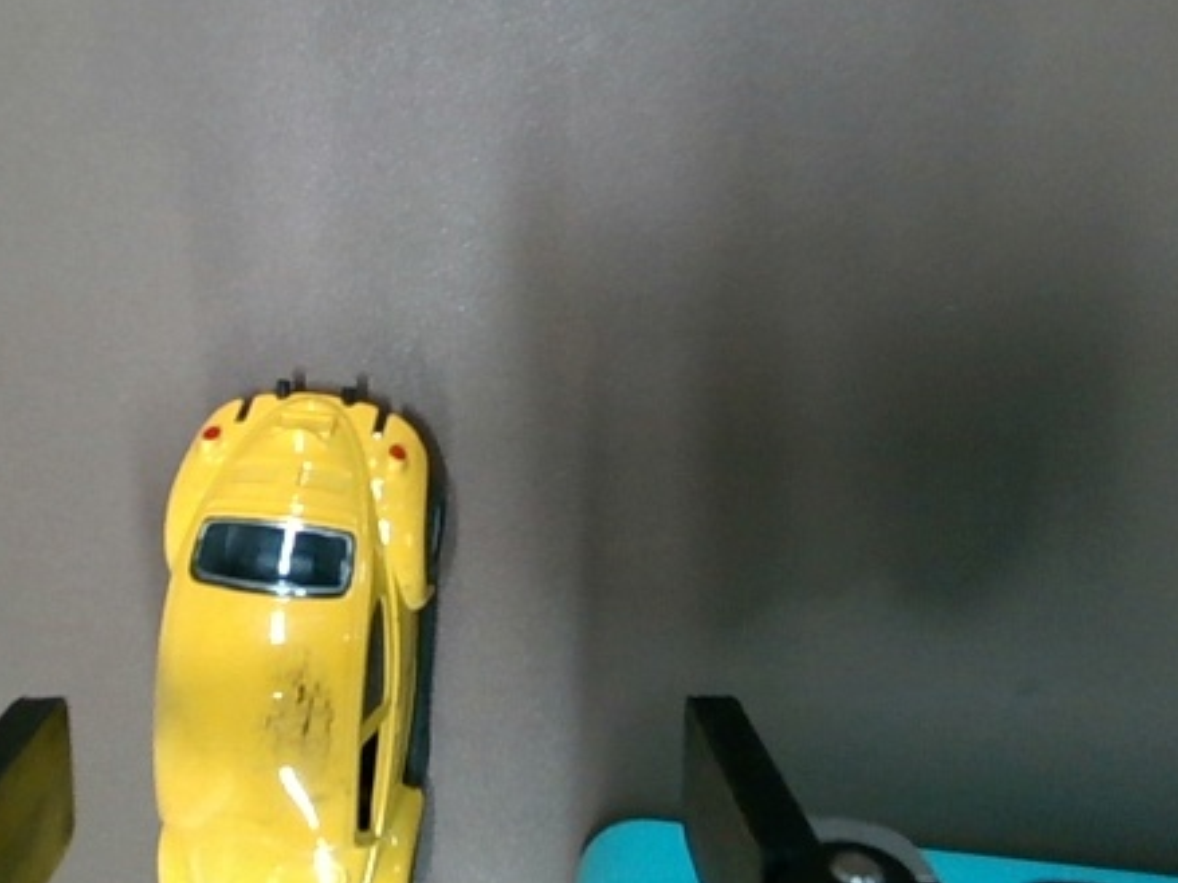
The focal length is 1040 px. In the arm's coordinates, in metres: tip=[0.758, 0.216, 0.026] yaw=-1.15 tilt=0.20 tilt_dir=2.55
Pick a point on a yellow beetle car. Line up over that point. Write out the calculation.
Yellow beetle car: pixel (304, 527)
Spot straight below the gripper: (393, 684)
Error right in the image ≈ -0.014 m
Error up in the image ≈ 0.028 m
Image right, in the arm's axes = (cos(yaw), sin(yaw)) = (cos(-1.15), sin(-1.15)) = (0.408, -0.913)
Image up, in the arm's axes = (-sin(yaw), cos(yaw)) = (0.913, 0.408)
Move = error right * image right + error up * image up = -0.014 * (0.408, -0.913) + 0.028 * (0.913, 0.408) = (0.020, 0.024) m
Target = tip + move = (0.758, 0.216) + (0.020, 0.024) = (0.778, 0.240) m
Distance to move = sqrt(0.020^2 + 0.024^2) = 0.031 m
Lined up to begin with (within 0.02 m)? 0.031 >= 0.02, so no
